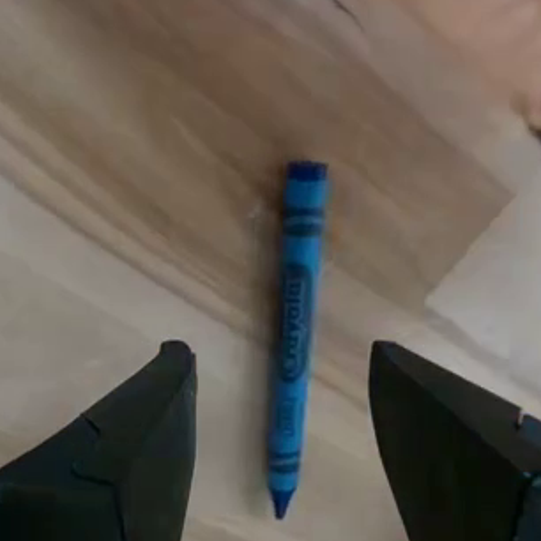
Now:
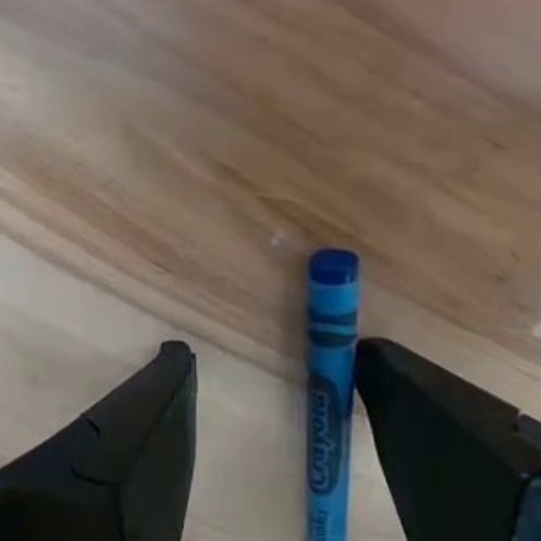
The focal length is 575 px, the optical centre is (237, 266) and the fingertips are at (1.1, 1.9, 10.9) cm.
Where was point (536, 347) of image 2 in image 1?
[427, 313]
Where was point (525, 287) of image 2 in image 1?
[425, 266]
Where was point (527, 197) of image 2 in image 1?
[431, 198]
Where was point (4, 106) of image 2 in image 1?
[49, 79]
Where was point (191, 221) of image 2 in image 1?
[191, 195]
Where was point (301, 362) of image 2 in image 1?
[270, 321]
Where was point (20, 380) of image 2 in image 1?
[5, 336]
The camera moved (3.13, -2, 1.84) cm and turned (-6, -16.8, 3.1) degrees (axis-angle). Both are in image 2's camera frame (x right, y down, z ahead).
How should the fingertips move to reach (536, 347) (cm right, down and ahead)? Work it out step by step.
Match in image 1: (427, 313)
Lens distortion: small
With the camera's turn undone = (427, 313) rotated by (6, 16.8, -3.1) degrees = (641, 238)
Shift in y = 238 - 347 = -109 px
Pixels from centre = 238 - 266 = -28 px
Depth = (focal length * move down - pixels from centre * move ahead) / shift = (575 * (-2) - (-28) * 1.84) / (-109) = (-1150 - (-51.52)) / (-109) = -1098.48 / (-109) = 10.1 cm
Right of the camera = (x - centre x) * depth / focal length = (536 - 237) * 10.1 / 575 = 5.3 cm
Down from the camera = (y - centre y) * depth / focal length = (347 - 266) * 10.1 / 575 = 1.4 cm
From the fingertips = (right, down, depth) - fingertips = (5.3, 1.4, 10.1) - (1.1, 1.9, 10.9) = (4.2, -0.5, -0.8) cm
Between the fingers? maybe
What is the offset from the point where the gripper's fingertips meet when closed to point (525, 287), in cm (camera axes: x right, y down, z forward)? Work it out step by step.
Match in image 1: (425, 266)
Lens distortion: small
With the camera's turn undone = (425, 266) rotated by (6, 16.8, -3.1) degrees = (638, 183)
Shift in x = 638 - 525 = 113 px
Pixels from centre = 638 - 237 = 401 px
Depth = (focal length * move right - pixels from centre * move ahead) / shift = (575 * 3.13 - 401 * 1.84) / 113 = (1799.75 - 737.84) / 113 = 1061.91 / 113 = 9.4 cm
Right of the camera = (x - centre x) * depth / focal length = (525 - 237) * 9.4 / 575 = 4.7 cm
Down from the camera = (y - centre y) * depth / focal length = (287 - 266) * 9.4 / 575 = 0.3 cm
From the fingertips = (right, down, depth) - fingertips = (4.7, 0.3, 9.4) - (1.1, 1.9, 10.9) = (3.6, -1.6, -1.5) cm
Between the fingers? no
